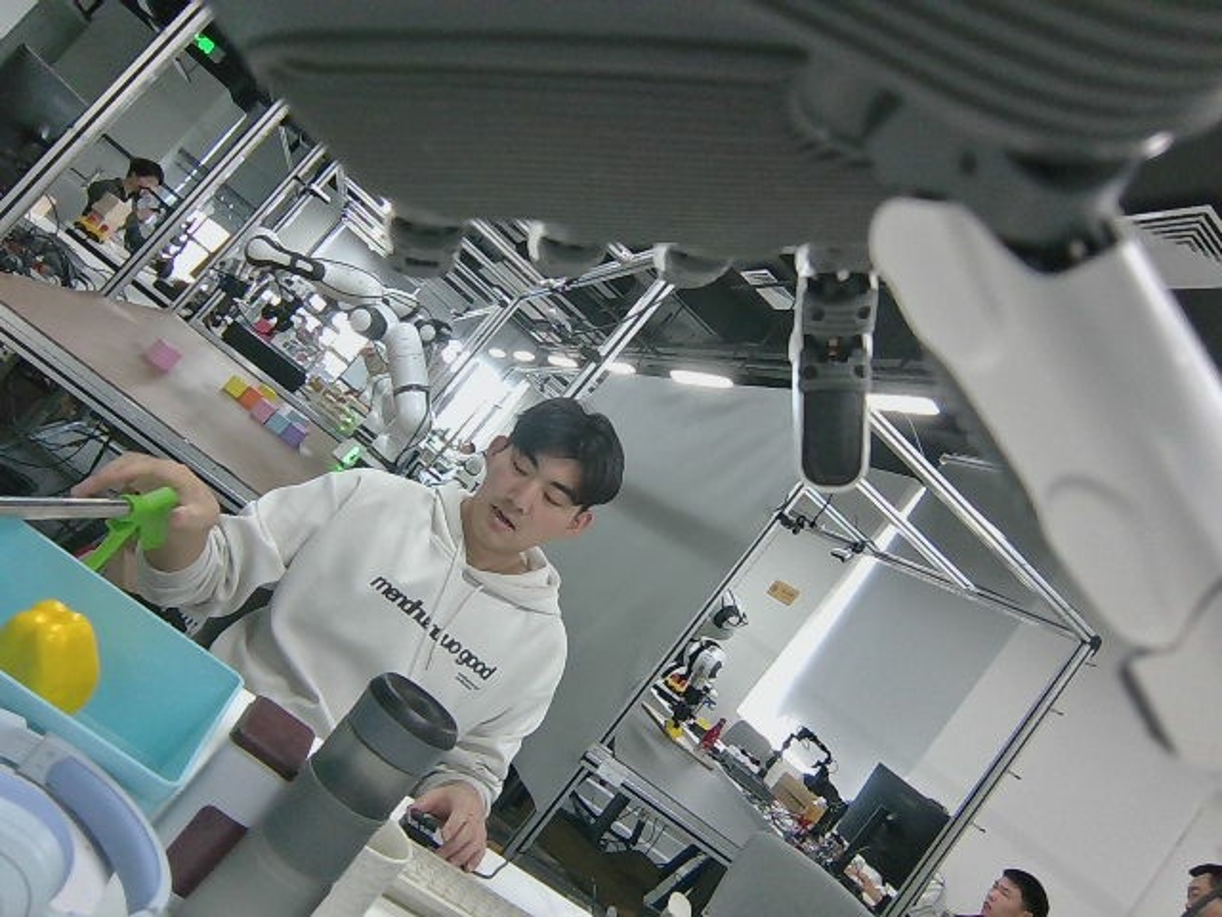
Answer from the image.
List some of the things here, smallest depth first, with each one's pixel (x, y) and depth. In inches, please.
1. gray thermos bottle: [285, 866]; 23.4 in
2. yellow bell pepper: [50, 648]; 25.5 in
3. light blue plastic bin: [161, 696]; 29.8 in
4. pink block: [161, 354]; 101.6 in

